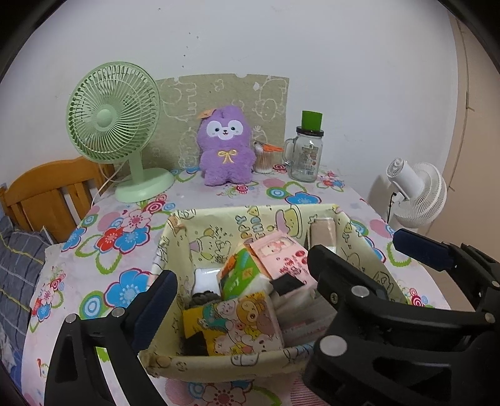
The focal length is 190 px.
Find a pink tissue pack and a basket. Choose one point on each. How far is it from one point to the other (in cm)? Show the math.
Pink tissue pack: pixel (281, 259), depth ≈ 16.2 cm
Basket: pixel (175, 250), depth ≈ 17.5 cm
Offset in the image plane ≈ 10.0 cm
Depth offset = 17.5 - 16.2 = 1.3 cm
Total distance = √(offset in the image plane² + depth offset²) = √(10.0² + 1.3²) = 10.1 cm
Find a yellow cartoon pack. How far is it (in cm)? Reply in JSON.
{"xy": [244, 325], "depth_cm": 12.3}
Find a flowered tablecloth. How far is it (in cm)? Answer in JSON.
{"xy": [119, 237], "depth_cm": 29.0}
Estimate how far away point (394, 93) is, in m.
0.473
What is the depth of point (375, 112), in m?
0.522
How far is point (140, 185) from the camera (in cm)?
40.8
